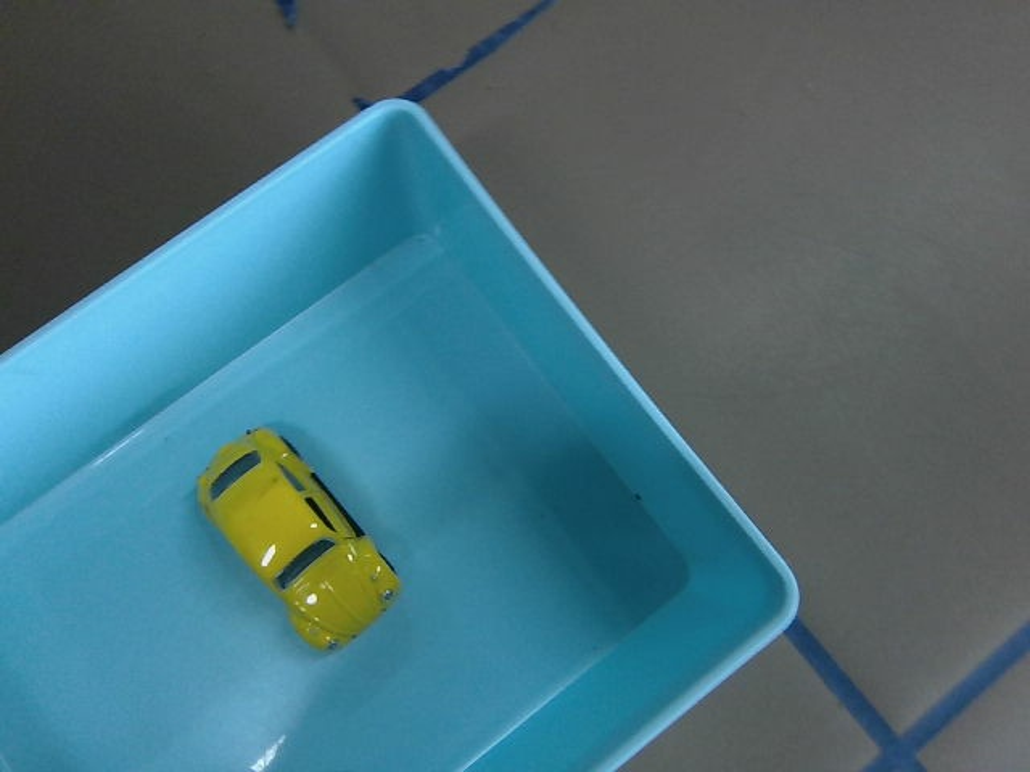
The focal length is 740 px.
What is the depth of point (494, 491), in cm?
36.3
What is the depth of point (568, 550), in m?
0.36
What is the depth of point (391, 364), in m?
0.38
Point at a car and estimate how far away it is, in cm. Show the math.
Position in the image: (263, 497)
Opposite edges: (224, 446), (366, 627)
Apparent size = √((366 − 224)² + (627 − 446)²) = 230 px
Real size ≈ 10.9 cm
Depth = focal length × real size / apparent size = 740 × 10.9 / 230 = 35.1 cm
